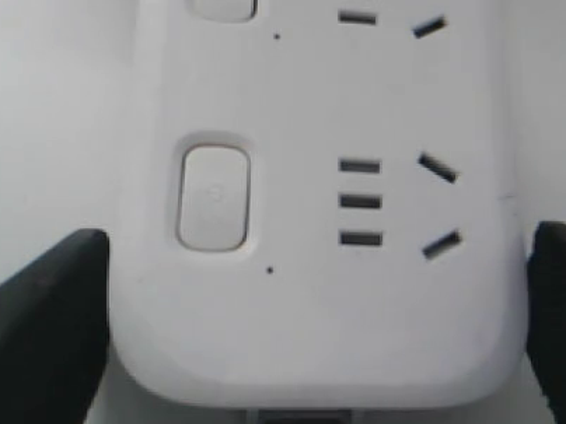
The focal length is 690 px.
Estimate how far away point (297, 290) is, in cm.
11.2
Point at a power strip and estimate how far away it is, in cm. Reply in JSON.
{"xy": [320, 255], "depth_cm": 11.5}
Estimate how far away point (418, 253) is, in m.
0.118
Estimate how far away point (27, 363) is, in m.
0.088
